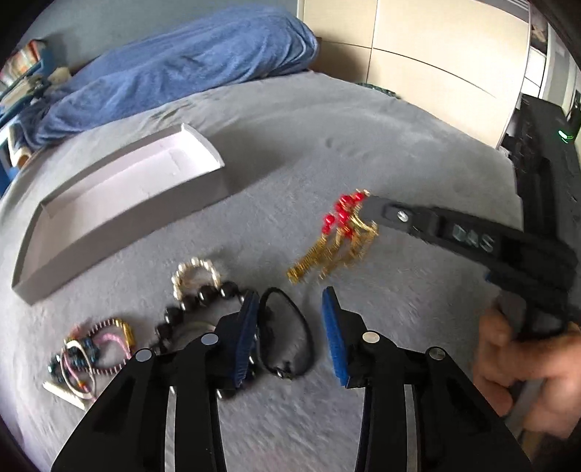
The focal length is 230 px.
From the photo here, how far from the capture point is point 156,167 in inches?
10.53

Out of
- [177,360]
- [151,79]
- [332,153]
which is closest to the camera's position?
[177,360]

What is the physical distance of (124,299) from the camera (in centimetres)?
14.3

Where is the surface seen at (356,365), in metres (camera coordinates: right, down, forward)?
(0.022, 0.042, 0.063)

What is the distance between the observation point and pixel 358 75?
1.170m

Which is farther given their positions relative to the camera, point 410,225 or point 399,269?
point 399,269

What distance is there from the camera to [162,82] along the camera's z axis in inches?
22.65

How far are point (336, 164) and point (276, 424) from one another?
0.908 ft

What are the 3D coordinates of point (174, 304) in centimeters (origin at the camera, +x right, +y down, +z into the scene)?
(-8.6, 5.0, 14.6)

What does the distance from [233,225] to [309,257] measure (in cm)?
7.5

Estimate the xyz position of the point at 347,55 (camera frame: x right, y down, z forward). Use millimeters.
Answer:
(384, -1226, 1139)

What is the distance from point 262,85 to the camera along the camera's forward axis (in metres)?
0.622

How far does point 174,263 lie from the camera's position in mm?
169

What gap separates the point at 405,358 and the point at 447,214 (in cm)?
6.5

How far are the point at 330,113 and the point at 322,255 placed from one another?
1.205ft

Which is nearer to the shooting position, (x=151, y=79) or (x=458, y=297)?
(x=458, y=297)

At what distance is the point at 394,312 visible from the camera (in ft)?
0.479

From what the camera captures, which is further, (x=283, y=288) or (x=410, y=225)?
(x=283, y=288)

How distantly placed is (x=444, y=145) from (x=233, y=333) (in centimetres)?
48.6

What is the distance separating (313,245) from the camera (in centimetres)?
18.7

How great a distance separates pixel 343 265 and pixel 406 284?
0.055 meters

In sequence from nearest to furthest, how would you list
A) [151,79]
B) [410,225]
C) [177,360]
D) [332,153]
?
[177,360]
[410,225]
[332,153]
[151,79]

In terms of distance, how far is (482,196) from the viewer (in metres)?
0.254
